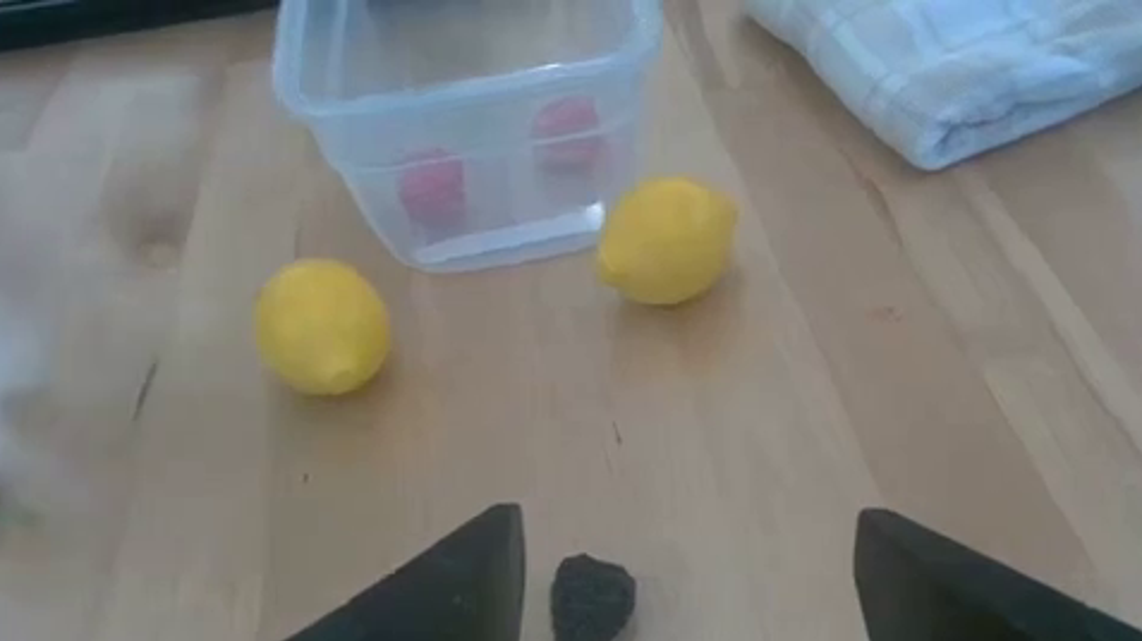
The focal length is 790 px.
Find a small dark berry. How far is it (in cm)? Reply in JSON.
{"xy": [590, 589], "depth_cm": 20.9}
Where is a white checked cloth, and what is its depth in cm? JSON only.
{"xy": [956, 72], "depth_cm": 29.9}
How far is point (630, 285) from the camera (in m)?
0.267
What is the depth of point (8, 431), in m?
0.277
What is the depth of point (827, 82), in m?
0.338
